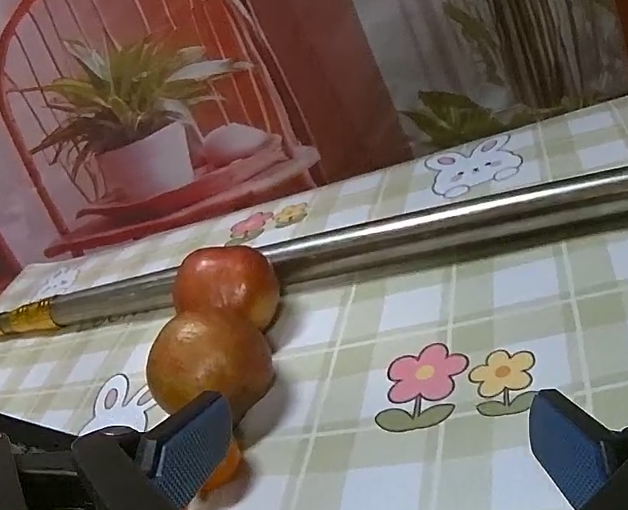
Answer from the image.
Is the separation between the spot at pixel (342,505) and the camera under 430 millimeters?
[1] Yes
[2] No
Answer: 1
Can you see whether the spot at pixel (121,123) or the spot at pixel (464,204) is farther from the camera?
[1] the spot at pixel (464,204)
[2] the spot at pixel (121,123)
Answer: 2
Is the spot at pixel (318,434) in excess of 200 millimeters from the lens?
[1] No
[2] Yes
Answer: 2
How far is the spot at pixel (367,75) to the spot at pixel (318,434)?
[1] 507 millimeters
[2] 245 millimeters
[3] 118 millimeters
[4] 1051 millimeters
Answer: 1
Distance of the spot at pixel (522,413) from the lens?
[1] 111 millimeters
[2] 241 millimeters
[3] 164 millimeters
[4] 356 millimeters
Answer: 2
Which sits in front relative to the camera, the spot at pixel (367,75) or the spot at pixel (534,259)?
[1] the spot at pixel (534,259)
[2] the spot at pixel (367,75)
Answer: 1
What distance separates the spot at pixel (522,413) from the spot at pixel (534,259)?
[1] 108 millimeters
[2] 214 millimeters
Answer: 1
